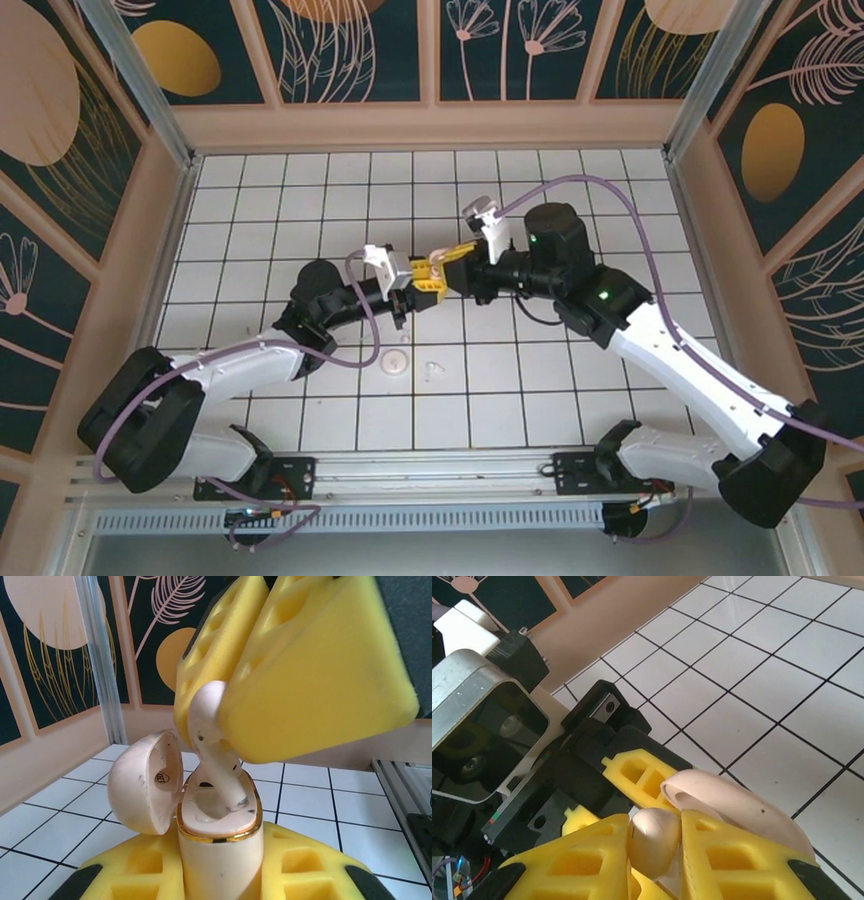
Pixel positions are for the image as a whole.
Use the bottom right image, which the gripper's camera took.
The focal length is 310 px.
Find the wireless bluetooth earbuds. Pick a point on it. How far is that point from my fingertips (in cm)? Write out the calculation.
Where the fingertips would meet: pixel (653, 829), depth ≈ 9.3 cm
Wireless bluetooth earbuds: pixel (654, 837), depth ≈ 7.8 cm
Forward = object depth - fingertip depth = 7.8 - 9.3 = -1.5 cm
Right of the fingertips ≈ 0.0 cm
Down from the fingertips ≈ -0.3 cm
Total distance = sqrt(forward^2 + right^2 + down^2) = sqrt((-1.5)^2 + 0.0^2 + (-0.3)^2) = 1.5 cm
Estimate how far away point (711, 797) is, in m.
0.097
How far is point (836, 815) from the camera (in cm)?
33.5
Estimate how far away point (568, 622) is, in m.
0.692
